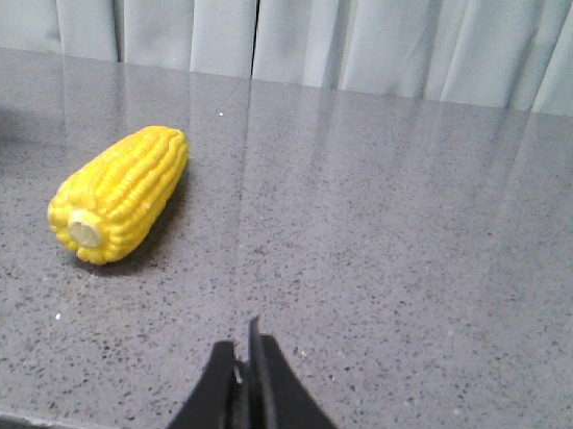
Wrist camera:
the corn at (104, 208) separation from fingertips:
17 cm
